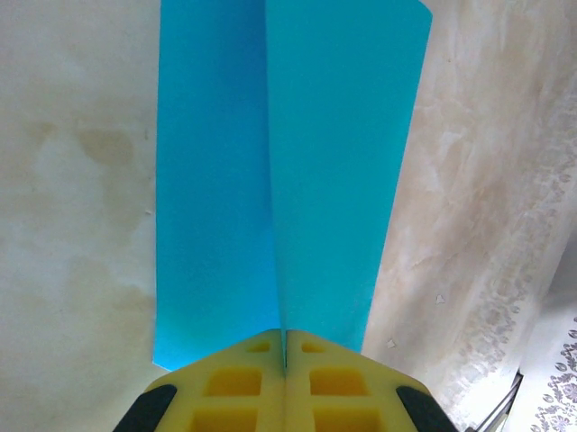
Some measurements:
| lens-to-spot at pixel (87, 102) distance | 6.5 centimetres. |
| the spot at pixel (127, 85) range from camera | 6.8 centimetres. |
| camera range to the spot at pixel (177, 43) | 7.2 centimetres. |
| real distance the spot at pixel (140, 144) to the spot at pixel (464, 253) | 21.5 centimetres. |
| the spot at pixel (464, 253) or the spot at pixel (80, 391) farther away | The spot at pixel (464, 253). |
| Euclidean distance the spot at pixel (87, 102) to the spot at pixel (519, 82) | 23.1 centimetres. |
